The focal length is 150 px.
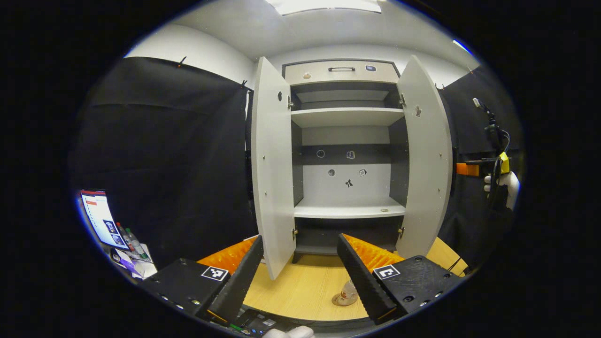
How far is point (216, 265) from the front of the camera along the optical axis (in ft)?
0.255

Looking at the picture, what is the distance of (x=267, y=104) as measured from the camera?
353 mm

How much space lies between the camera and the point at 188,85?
0.568m

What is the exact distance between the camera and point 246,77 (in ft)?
4.549

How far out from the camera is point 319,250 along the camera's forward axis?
0.532 m

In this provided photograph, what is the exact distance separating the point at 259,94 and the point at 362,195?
2.283 ft

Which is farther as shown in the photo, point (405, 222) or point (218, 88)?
point (218, 88)

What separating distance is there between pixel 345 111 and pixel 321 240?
0.631 metres

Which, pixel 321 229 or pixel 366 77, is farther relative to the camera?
pixel 321 229

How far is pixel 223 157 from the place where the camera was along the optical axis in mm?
930

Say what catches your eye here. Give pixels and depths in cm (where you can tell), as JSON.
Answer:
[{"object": "cabinet", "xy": [347, 141], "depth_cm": 72.4}, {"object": "worktop", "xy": [300, 286]}, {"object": "coaster", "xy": [339, 302]}]

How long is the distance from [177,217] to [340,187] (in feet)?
3.108

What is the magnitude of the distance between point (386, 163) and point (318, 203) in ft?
1.395

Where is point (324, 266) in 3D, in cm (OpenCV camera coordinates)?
(10.9, 49.5, 54.3)

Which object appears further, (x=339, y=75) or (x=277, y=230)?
(x=339, y=75)

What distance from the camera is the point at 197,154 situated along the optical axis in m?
0.748

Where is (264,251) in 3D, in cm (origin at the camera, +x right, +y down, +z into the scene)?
(-9.0, 23.2, 32.1)

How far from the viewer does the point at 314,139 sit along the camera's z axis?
29.90 inches
